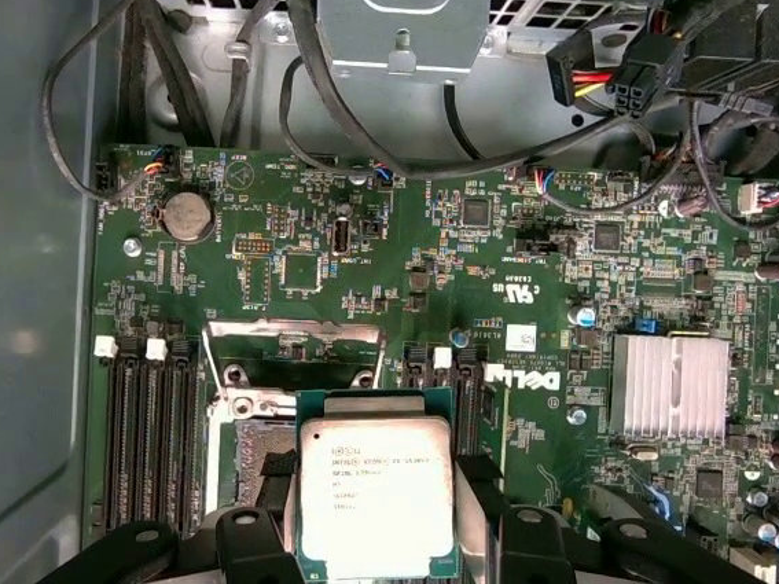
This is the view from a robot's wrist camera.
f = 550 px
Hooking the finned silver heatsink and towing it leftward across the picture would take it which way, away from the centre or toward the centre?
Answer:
Toward the centre.
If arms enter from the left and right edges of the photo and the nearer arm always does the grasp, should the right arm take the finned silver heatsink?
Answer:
Yes.
